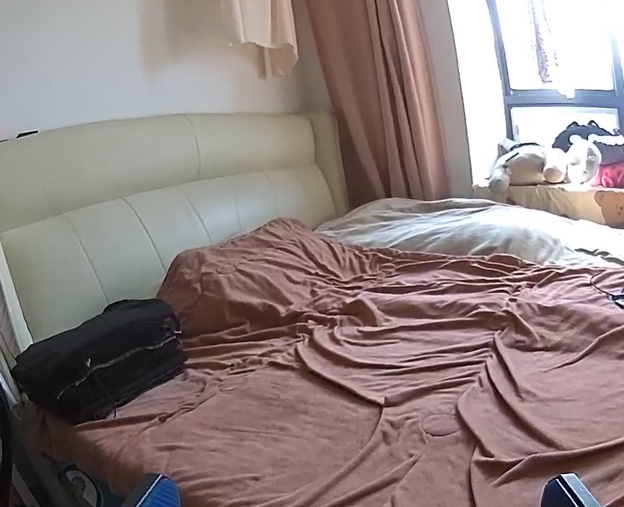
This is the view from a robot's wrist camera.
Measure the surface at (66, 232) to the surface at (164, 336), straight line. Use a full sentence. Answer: A straight line from the surface at (66, 232) to the surface at (164, 336) would be 52.2 cm long.
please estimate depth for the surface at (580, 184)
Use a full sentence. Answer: Relative to the camera, the surface at (580, 184) sits at a depth of 137.2 cm.
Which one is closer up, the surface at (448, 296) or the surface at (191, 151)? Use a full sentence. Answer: Comparing the surface at (448, 296) with the surface at (191, 151), the nearer to the camera is the surface at (448, 296).
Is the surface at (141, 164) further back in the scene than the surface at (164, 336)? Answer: Yes
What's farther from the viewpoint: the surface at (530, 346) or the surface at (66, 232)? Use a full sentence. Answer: Of the surface at (530, 346) and the surface at (66, 232), the one with the larger depth is the surface at (66, 232).
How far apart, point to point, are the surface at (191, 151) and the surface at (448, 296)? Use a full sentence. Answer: distance from the surface at (191, 151) to the surface at (448, 296) is roughly 106.7 cm
